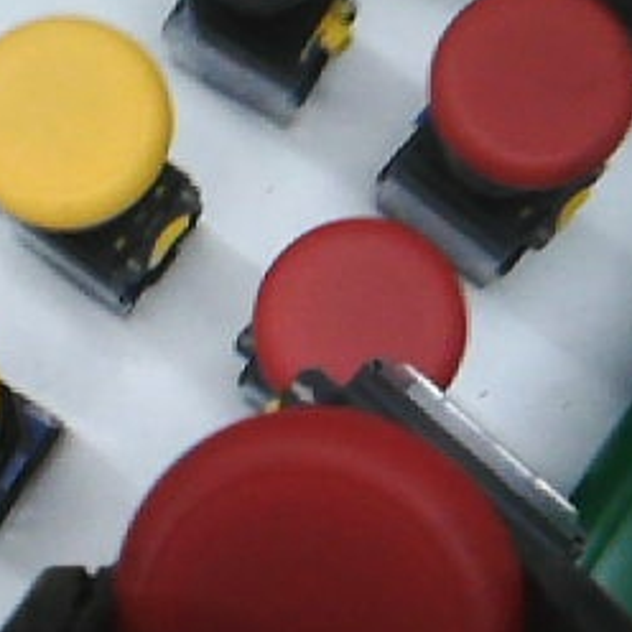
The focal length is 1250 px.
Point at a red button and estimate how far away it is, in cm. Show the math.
Position in the image: (319, 577)
Endpoints: (118, 630), (521, 630)
Size in pixels = 521 - 118 = 403 px
True size ~ 3.7 cm
Depth = focal length * true size / size in pixels = 1250 * 3.7 / 403 = 11.5 cm
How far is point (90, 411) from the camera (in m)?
0.292
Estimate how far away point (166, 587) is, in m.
0.114
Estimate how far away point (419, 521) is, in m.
0.111
